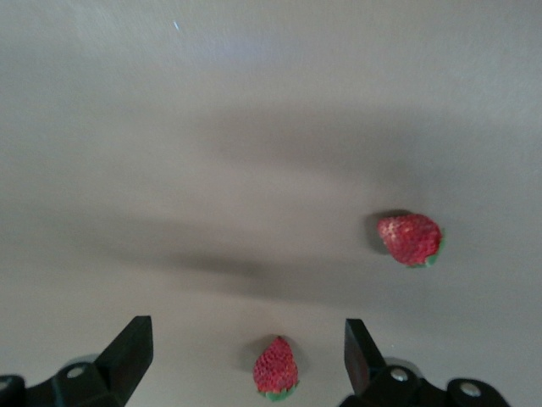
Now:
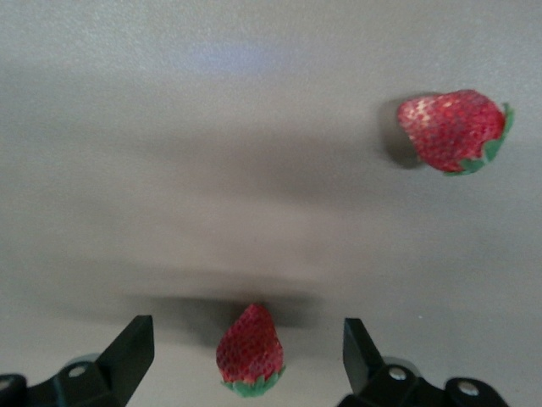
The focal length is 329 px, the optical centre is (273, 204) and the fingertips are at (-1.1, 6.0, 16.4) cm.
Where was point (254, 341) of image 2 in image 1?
[279, 365]
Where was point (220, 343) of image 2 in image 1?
[256, 367]
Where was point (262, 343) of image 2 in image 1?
[284, 367]
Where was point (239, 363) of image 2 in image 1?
[270, 380]
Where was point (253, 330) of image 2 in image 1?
[279, 358]
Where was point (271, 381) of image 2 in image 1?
[290, 391]
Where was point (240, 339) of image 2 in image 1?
[270, 364]
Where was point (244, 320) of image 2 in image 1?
[272, 351]
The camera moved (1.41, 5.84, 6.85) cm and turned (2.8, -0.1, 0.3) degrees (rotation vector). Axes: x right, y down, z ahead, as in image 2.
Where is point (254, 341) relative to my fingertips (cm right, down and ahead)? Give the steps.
In image 1: (279, 365)
Lens distortion: small
Corrected for the turn = (279, 365) rotated by (-2.8, 0.1, -0.3) degrees = (281, 385)
Parallax in y = 385 - 341 = 44 px
Pixels from centre = 385 - 204 = 181 px
Depth = (focal length × move down - pixels from centre × move ahead) / parallax = (329 × 5.84 - 181 × 6.85) / 44 = (1921.36 - 1239.85) / 44 = 681.51 / 44 = 15.5 cm
Right of the camera = (x - centre x) × depth / focal length = (254 - 273) × 15.5 / 329 = -0.9 cm
Down from the camera = (y - centre y) × depth / focal length = (341 - 204) × 15.5 / 329 = 6.5 cm
From the fingertips = (right, down, depth) - fingertips = (-0.9, 6.5, 15.5) - (-1.1, 6.0, 16.4) = (0.2, 0.5, -0.9) cm
Between the fingers? yes
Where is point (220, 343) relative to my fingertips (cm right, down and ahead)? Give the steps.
In image 1: (256, 367)
Lens distortion: small
Corrected for the turn = (256, 367) rotated by (-2.8, 0.1, -0.3) degrees = (257, 388)
Parallax in y = 388 - 343 = 45 px
Pixels from centre = 388 - 204 = 184 px
Depth = (focal length × move down - pixels from centre × move ahead) / parallax = (329 × 5.84 - 184 × 6.85) / 45 = (1921.36 - 1260.4) / 45 = 660.96 / 45 = 14.7 cm
Right of the camera = (x - centre x) × depth / focal length = (220 - 273) × 14.7 / 329 = -2.4 cm
Down from the camera = (y - centre y) × depth / focal length = (343 - 204) × 14.7 / 329 = 6.2 cm
From the fingertips = (right, down, depth) - fingertips = (-2.4, 6.2, 14.7) - (-1.1, 6.0, 16.4) = (-1.3, 0.2, -1.7) cm
Between the fingers? yes
